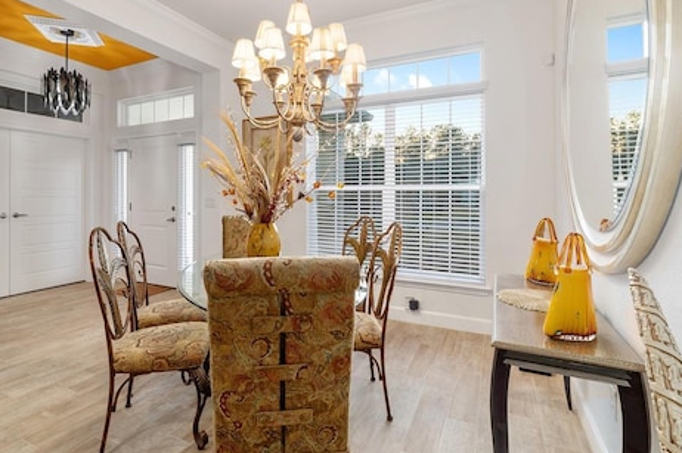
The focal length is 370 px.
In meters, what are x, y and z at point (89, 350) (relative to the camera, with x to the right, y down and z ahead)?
(-1.93, 0.93, 2.79)

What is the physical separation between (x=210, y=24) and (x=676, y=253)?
393 centimetres

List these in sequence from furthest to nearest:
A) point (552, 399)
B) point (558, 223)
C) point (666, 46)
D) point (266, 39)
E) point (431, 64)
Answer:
point (431, 64)
point (558, 223)
point (552, 399)
point (266, 39)
point (666, 46)

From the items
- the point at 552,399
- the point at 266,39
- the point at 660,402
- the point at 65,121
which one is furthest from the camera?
the point at 65,121

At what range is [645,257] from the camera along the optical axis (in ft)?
3.81

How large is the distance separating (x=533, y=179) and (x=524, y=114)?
528mm

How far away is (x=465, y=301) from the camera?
11.1ft

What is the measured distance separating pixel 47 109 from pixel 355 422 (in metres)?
5.07

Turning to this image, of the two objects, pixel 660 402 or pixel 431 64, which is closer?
pixel 660 402

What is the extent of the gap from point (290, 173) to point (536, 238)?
131 centimetres

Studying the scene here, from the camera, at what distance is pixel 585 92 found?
5.51 ft

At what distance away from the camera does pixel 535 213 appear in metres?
3.09

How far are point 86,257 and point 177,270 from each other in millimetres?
1378

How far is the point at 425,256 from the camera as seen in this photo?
11.5 feet

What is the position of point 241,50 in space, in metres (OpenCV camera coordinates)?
(-0.61, -1.07, 2.14)

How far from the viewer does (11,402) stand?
6.82ft

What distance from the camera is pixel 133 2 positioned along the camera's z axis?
9.51 ft

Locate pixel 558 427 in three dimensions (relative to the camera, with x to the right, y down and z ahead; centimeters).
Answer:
(109, 100, 207)

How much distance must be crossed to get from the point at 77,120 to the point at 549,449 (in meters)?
5.89

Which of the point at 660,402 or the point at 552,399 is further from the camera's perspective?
the point at 552,399

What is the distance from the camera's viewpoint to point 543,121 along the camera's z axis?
300 centimetres

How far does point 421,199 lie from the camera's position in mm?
3479

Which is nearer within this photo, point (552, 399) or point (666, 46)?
point (666, 46)
